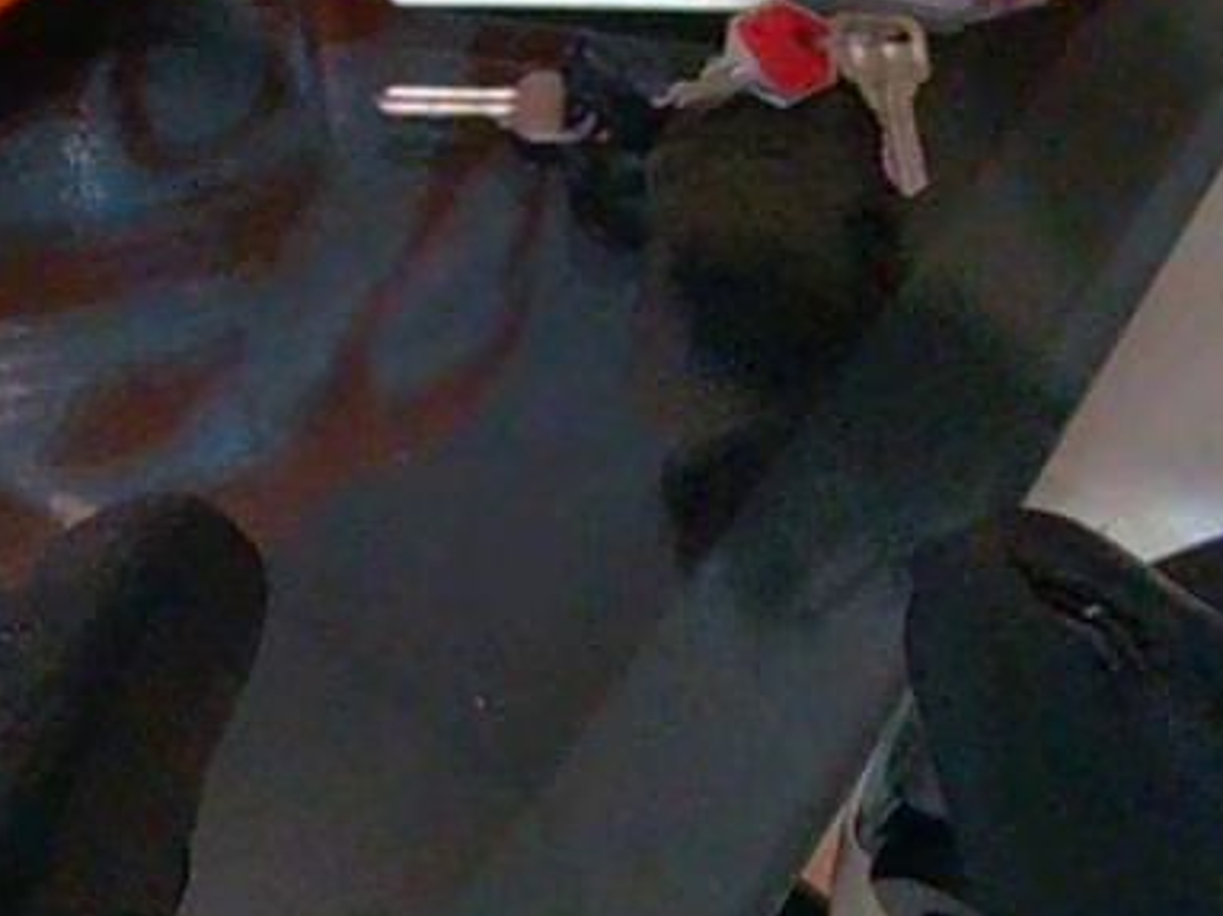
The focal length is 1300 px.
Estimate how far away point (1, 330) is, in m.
0.24
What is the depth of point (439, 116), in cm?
25.6
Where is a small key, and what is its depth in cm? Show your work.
Position in the image: (882, 49)
Edge pixels: (870, 13), (927, 186)
Span in pixels = √((927 − 870)² + (186 − 13)²) = 182 px
Real span ≈ 3.5 cm
Depth = focal length × real span / span in pixels = 1300 × 3.5 / 182 = 25.0 cm
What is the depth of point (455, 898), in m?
0.20
